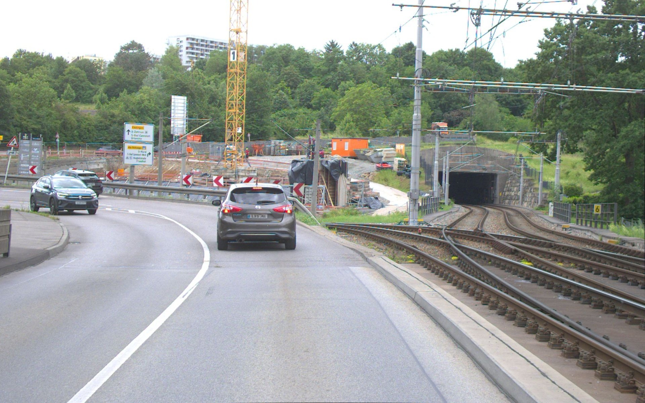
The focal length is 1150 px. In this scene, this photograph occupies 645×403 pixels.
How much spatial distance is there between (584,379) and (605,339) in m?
2.84

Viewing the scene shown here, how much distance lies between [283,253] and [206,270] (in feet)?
15.8

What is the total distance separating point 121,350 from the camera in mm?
10403

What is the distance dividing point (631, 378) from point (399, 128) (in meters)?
47.6

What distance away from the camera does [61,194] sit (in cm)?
4545

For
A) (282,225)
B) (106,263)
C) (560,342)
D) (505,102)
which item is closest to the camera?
(560,342)

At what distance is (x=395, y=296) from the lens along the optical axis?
1578cm

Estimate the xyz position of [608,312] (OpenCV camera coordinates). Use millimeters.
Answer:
(3797, 1510, 15172)

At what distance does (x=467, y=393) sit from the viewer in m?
8.48

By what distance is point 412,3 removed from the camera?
3515cm

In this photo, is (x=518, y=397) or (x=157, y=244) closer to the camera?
(x=518, y=397)

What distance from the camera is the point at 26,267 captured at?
19.3m

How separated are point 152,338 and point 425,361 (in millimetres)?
2836

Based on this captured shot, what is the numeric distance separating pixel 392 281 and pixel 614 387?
9126 mm

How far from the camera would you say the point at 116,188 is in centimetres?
6466

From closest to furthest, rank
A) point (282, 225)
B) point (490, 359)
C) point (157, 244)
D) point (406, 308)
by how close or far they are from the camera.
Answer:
point (490, 359)
point (406, 308)
point (282, 225)
point (157, 244)

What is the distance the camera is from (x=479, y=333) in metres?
10.9

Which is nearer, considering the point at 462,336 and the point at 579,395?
the point at 579,395

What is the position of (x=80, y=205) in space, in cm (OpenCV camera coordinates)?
(-935, 30, 4486)

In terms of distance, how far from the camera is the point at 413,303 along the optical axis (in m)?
14.8

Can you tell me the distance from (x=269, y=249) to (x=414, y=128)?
31.5m

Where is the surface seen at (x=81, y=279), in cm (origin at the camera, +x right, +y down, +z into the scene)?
(-370, 126, 1779)
